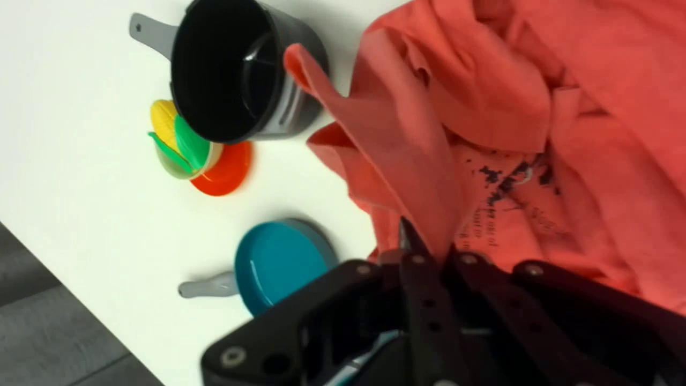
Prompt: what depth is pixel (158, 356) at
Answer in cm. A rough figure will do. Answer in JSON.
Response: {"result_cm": 53}

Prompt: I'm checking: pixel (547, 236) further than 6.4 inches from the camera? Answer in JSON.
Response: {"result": true}

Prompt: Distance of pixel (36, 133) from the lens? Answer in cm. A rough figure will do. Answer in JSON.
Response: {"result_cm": 57}

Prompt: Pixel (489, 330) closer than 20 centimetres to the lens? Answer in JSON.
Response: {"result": true}

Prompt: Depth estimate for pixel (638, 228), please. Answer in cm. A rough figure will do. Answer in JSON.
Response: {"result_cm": 24}

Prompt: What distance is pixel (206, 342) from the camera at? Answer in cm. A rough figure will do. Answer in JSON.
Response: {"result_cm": 49}

